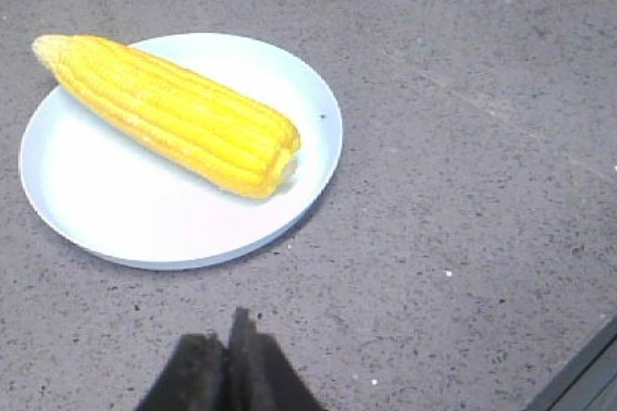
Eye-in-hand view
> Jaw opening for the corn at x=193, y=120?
That'd be about 4.7 cm.
